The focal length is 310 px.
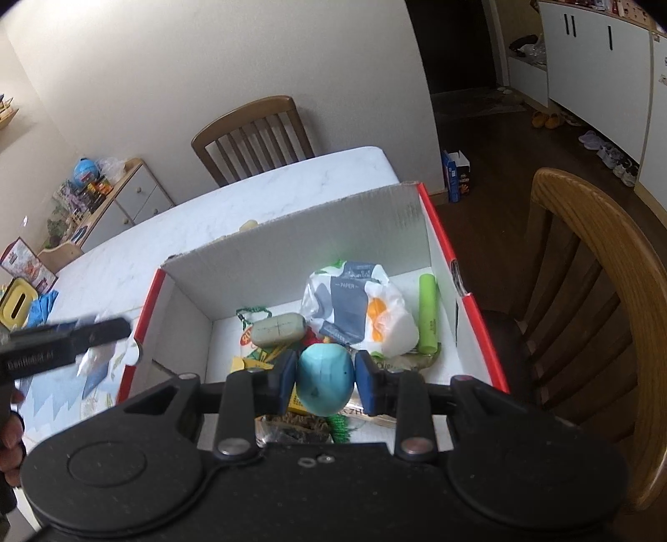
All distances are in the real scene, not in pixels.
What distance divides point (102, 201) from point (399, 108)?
130.7 cm

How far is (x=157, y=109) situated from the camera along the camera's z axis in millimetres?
1038

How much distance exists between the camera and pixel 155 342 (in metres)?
0.270

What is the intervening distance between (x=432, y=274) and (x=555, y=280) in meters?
0.283

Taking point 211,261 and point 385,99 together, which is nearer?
point 211,261

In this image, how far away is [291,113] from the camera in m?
1.022

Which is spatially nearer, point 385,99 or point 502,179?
point 385,99

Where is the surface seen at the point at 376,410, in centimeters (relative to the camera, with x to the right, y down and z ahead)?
(1.6, 4.2, 9.7)

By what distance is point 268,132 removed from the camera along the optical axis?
1.133 metres

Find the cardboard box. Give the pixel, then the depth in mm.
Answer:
(291, 233), 288 mm

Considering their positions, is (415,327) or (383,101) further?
(383,101)

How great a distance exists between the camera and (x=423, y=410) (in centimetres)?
7.2

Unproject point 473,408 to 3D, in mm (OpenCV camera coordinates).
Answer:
(39, 33, 71)

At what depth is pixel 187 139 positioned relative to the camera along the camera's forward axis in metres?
1.170

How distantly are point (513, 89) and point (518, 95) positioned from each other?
4.91 inches

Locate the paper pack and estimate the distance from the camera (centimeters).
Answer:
(358,308), 25.1 centimeters

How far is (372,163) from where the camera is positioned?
496mm

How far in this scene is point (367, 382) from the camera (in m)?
0.105

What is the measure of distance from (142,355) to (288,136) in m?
1.123
